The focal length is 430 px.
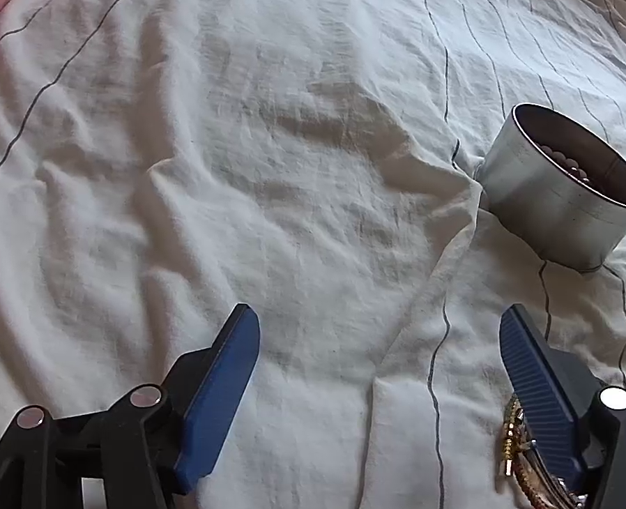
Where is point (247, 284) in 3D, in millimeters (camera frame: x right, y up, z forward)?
(-22, -10, 142)

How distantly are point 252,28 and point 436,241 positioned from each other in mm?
175

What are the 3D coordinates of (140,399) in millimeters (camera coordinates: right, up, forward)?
(-36, -30, 79)

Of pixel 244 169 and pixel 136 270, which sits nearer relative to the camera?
pixel 136 270

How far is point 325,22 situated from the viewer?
0.888ft

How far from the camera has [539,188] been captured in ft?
0.615

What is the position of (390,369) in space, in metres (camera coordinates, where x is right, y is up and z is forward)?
(0.024, -0.037, 0.134)

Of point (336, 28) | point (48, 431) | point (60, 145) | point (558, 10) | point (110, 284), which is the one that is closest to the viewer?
point (48, 431)

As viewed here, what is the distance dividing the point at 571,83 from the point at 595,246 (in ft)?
0.982

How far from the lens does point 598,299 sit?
183 mm

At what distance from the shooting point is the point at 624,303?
0.185m

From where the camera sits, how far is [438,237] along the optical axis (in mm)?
174

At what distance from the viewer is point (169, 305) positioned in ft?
0.413

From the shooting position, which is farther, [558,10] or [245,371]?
[558,10]

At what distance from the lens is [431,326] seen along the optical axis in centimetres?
14.9

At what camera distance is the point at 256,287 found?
0.142m

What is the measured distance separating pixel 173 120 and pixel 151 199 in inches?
1.73

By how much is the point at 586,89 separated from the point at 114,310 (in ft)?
1.595

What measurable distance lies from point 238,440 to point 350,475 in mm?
31

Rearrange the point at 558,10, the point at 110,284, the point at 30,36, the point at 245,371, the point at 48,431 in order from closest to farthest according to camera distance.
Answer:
the point at 48,431 → the point at 245,371 → the point at 110,284 → the point at 30,36 → the point at 558,10

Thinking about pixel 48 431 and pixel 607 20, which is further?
pixel 607 20

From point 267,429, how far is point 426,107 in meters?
0.205

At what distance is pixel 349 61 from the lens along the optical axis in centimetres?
22.8
